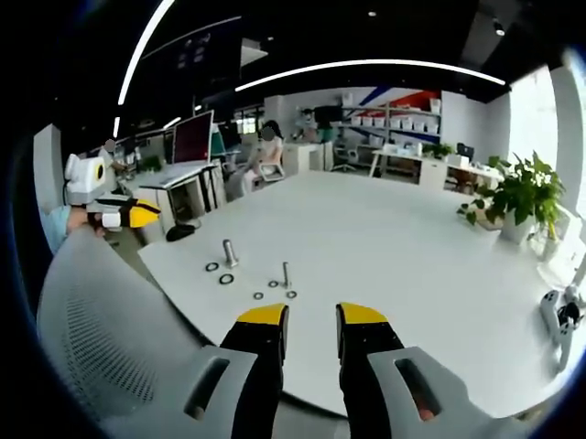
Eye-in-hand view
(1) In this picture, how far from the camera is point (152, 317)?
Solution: 0.8 ft
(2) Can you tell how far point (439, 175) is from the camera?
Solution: 7.5 ft
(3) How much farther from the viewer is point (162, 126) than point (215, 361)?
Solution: 12.7 ft
